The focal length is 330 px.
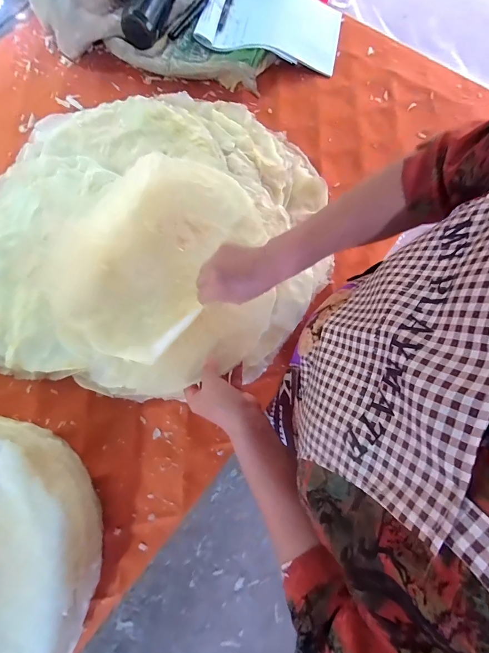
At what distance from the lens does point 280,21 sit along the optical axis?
2.332 ft

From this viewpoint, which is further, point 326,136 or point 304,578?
point 326,136

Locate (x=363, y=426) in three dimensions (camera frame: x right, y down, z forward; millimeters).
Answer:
(86, 73, 242)

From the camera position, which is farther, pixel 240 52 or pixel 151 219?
pixel 240 52

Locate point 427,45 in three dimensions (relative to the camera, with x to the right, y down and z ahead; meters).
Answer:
(0.846, -1.303, 1.530)

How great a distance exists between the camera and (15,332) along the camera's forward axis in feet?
1.79

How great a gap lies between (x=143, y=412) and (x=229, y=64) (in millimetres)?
721

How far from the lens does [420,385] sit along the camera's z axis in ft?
0.67

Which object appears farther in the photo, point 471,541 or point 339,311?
point 339,311

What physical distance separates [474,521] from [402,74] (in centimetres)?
89.3

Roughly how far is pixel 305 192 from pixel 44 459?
62.1 centimetres

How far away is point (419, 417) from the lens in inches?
7.89

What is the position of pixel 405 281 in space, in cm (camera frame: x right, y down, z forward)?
(12.7, -3.6, 26.4)

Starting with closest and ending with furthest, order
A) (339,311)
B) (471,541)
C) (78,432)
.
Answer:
(471,541) → (339,311) → (78,432)

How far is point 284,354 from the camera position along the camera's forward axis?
0.57 meters

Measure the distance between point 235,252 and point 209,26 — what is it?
0.64 m

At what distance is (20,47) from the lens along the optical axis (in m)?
0.74

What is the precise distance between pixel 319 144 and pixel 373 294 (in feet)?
1.72

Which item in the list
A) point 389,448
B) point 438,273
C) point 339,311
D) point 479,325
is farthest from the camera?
point 339,311

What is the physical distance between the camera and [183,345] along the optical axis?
1.638 feet

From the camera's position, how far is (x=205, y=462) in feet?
1.73

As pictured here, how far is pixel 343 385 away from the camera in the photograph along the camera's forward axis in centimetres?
27.2

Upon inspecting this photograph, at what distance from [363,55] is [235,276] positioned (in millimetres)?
698
